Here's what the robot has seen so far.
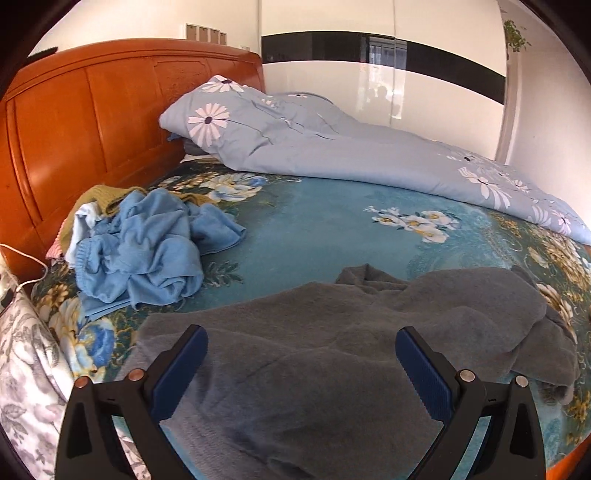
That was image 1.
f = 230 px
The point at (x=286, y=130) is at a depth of 749 mm.
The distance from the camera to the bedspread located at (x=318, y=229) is 421 mm.
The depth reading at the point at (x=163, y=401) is 59 mm.
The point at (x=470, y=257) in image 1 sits 351 mm from the camera.
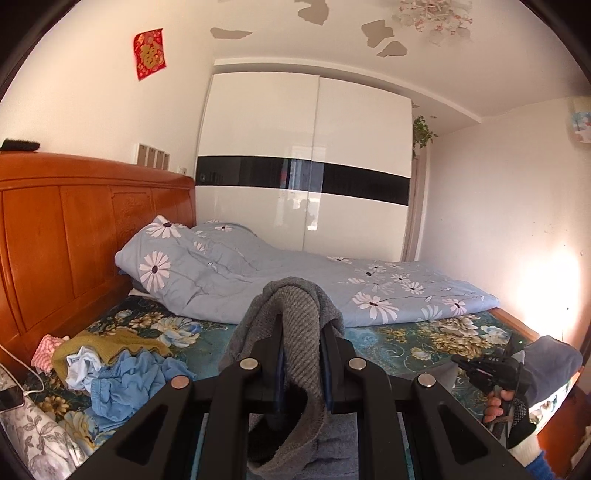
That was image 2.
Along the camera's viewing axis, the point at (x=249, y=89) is 1706 mm out.
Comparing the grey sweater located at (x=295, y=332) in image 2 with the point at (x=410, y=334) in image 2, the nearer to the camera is the grey sweater located at (x=295, y=332) in image 2.
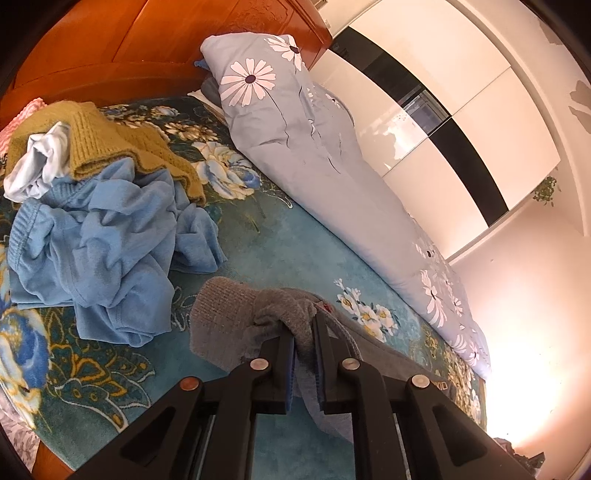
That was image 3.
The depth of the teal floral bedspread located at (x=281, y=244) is 456 mm.
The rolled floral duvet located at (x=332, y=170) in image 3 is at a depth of 756 mm.
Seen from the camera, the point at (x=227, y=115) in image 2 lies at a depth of 1768 mm.
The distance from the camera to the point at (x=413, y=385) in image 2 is 66 mm.
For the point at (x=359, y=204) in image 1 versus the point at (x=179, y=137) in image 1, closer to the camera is the point at (x=359, y=204) in image 1.
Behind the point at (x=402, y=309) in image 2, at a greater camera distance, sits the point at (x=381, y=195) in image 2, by 1168 mm.
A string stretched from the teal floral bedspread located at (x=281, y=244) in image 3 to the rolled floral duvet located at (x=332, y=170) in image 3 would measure 443 mm.
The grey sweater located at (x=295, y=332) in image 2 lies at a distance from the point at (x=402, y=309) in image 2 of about 940 mm.
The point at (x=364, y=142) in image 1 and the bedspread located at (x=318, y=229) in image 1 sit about 571 mm from each other.
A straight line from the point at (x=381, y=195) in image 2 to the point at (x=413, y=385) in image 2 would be 2248 mm long.
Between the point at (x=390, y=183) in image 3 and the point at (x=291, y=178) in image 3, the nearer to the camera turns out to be the point at (x=291, y=178) in image 3.
